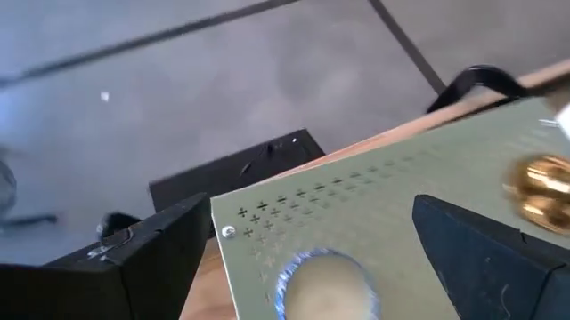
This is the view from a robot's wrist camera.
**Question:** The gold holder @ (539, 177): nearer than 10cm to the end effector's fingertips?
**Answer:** No.

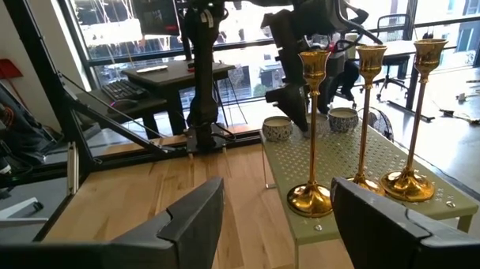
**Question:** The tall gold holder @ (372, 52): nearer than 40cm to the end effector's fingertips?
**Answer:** Yes.

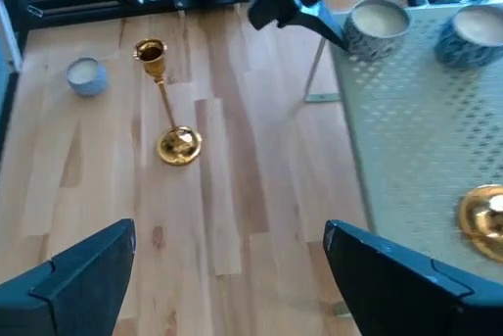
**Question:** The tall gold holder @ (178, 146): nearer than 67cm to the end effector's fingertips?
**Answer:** Yes.

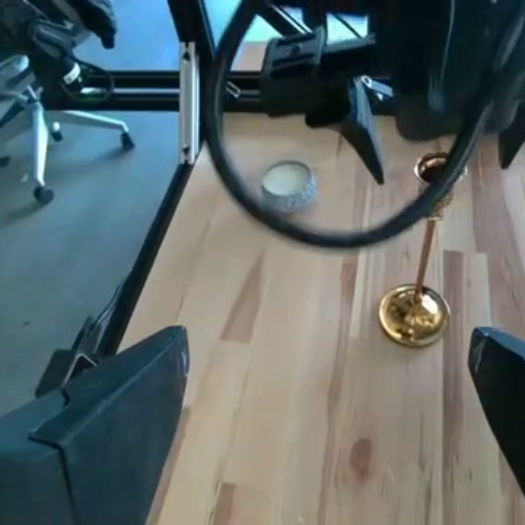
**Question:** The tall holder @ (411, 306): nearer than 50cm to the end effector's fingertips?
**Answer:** Yes.

